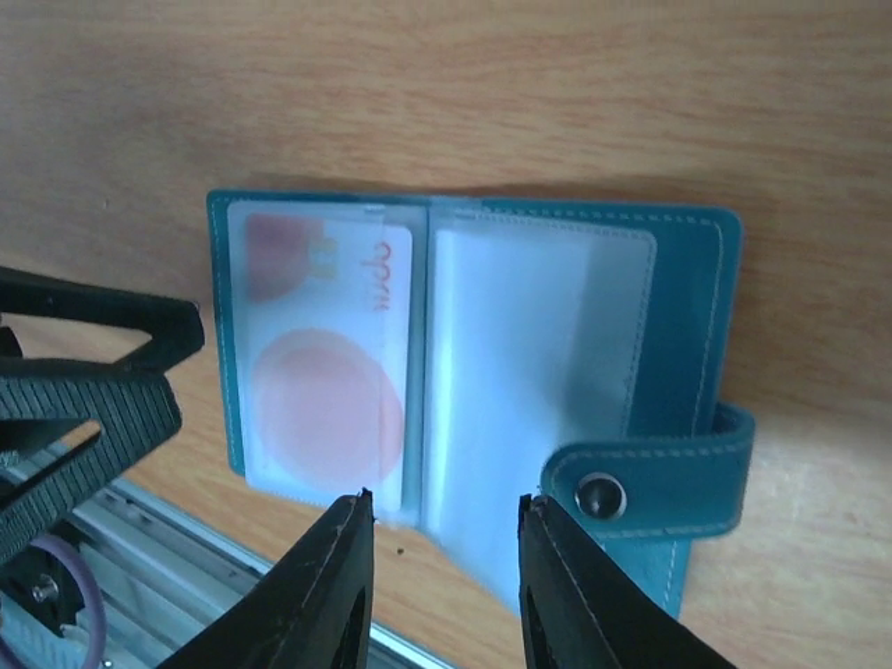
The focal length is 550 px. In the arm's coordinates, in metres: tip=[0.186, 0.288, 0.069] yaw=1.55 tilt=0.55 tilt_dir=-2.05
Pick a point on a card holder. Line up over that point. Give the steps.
Card holder: pixel (690, 307)
Going straight down, the gripper lands at: (526, 442)
Offset right in the picture ~ 0.032 m
Offset up in the picture ~ 0.035 m
Picture right, in the arm's axes = (cos(yaw), sin(yaw)) = (cos(1.55), sin(1.55)) = (0.021, 1.000)
Picture up, in the arm's axes = (-sin(yaw), cos(yaw)) = (-1.000, 0.021)
Move = offset right * picture right + offset up * picture up = 0.032 * (0.021, 1.000) + 0.035 * (-1.000, 0.021) = (-0.034, 0.033) m
New position = tip + move = (0.186, 0.288) + (-0.034, 0.033) = (0.152, 0.321) m
Length of the move = sqrt((-0.034)**2 + 0.033**2) = 0.047 m
Lined up already (within 0.02 m)? 0.047 >= 0.02, so no
